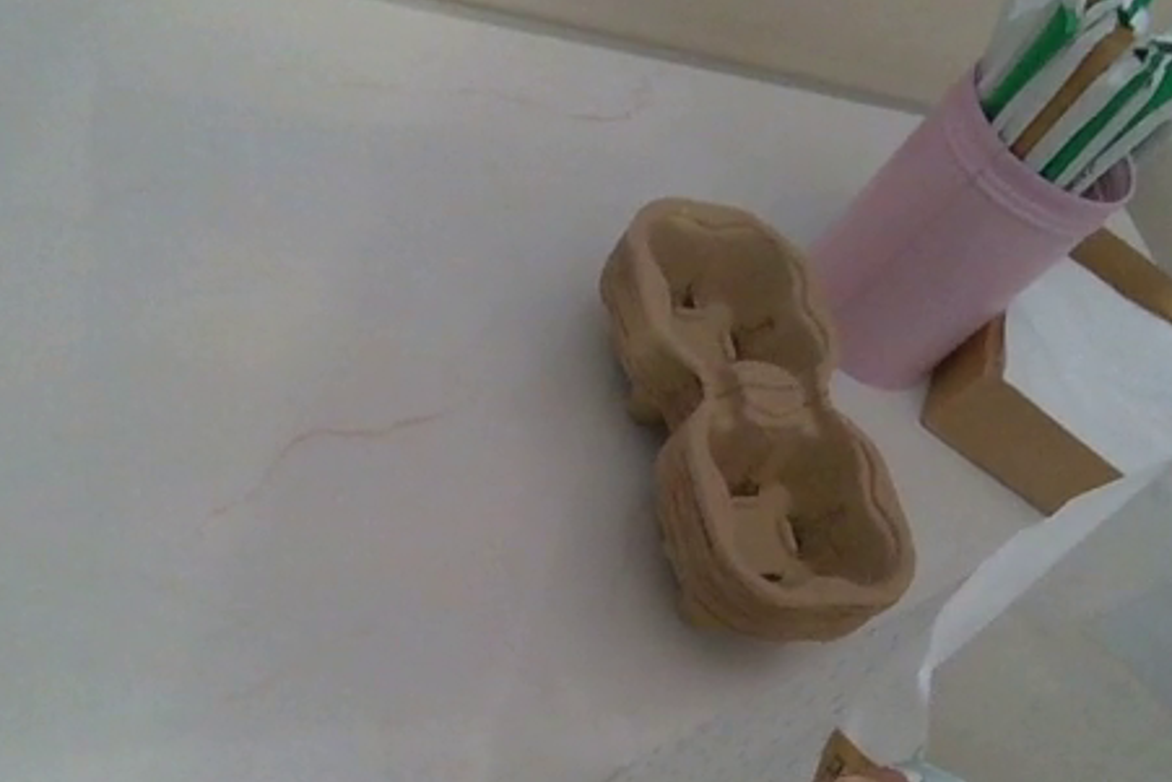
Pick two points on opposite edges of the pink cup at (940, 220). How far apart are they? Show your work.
Actual size ≈ 9.6 cm
Edge pixels: (886, 166), (1015, 295)
Apparent size = √((1015 − 886)² + (295 − 166)²) = 182 px
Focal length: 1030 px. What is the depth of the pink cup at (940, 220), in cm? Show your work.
Depth = focal length × actual size ÷ apparent size = 1030 × 9.6 ÷ 182 = 54.3 cm
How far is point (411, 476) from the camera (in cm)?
45.0
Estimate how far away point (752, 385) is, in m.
0.453
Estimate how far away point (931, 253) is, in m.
0.524
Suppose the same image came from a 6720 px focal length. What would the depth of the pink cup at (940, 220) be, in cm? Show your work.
Depth = focal length × actual size ÷ apparent size = 6720 × 9.6 ÷ 182 = 354.5 cm
